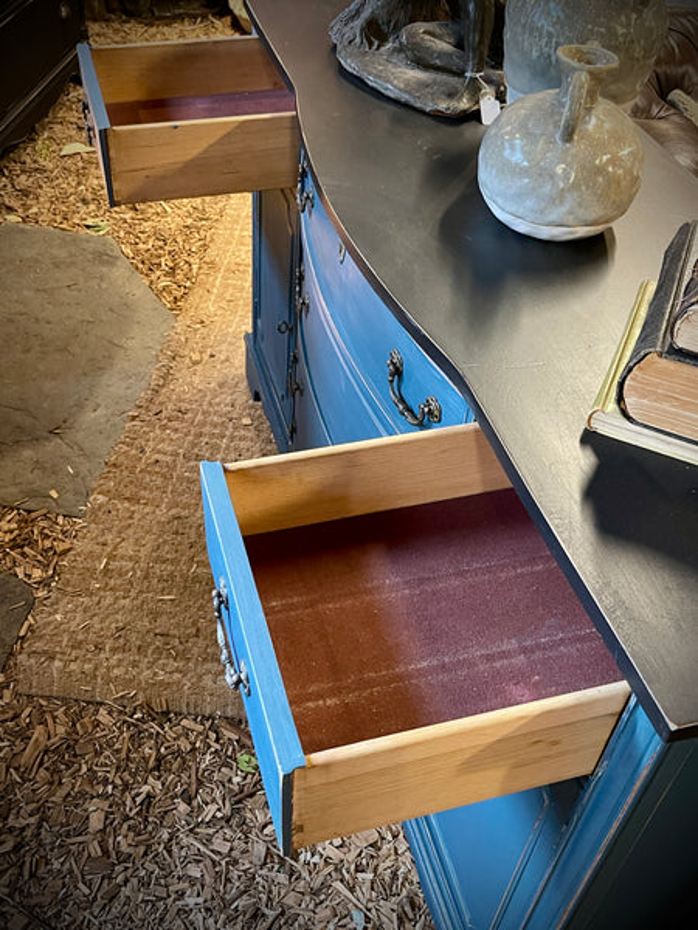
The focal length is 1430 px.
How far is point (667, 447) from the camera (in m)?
1.309
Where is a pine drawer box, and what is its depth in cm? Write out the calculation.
Pixel: (397, 633)
Endpoints: (245, 462), (534, 785)
Apparent size = sqrt((534 - 245)^2 + (785 - 462)^2) = 433 px
True size ≈ 43.0 cm
Depth = focal length * true size / apparent size = 1430 * 43.0 / 433 = 142.0 cm
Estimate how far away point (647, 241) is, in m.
1.592
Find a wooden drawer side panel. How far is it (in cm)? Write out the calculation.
Pixel: (452, 763)
Endpoints: (293, 809), (619, 713)
Apparent size = sqrt((619 - 293)^2 + (809 - 713)^2) = 340 px
True size ≈ 29.2 cm
Depth = focal length * true size / apparent size = 1430 * 29.2 / 340 = 122.8 cm
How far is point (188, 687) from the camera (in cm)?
206.5
